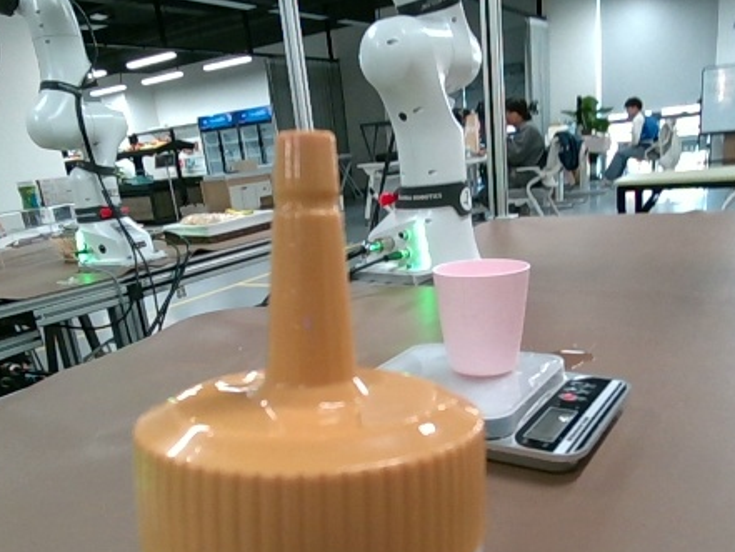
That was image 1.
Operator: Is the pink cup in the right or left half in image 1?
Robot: right
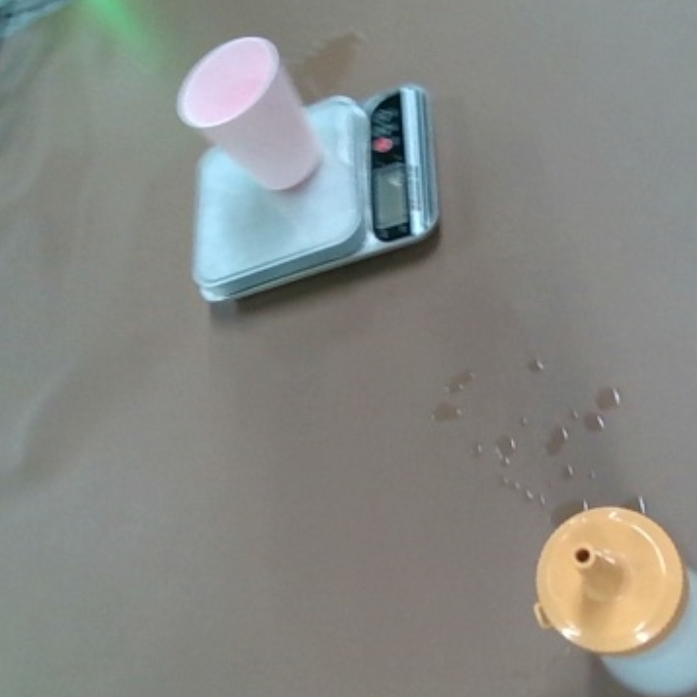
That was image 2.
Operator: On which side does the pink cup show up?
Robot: left
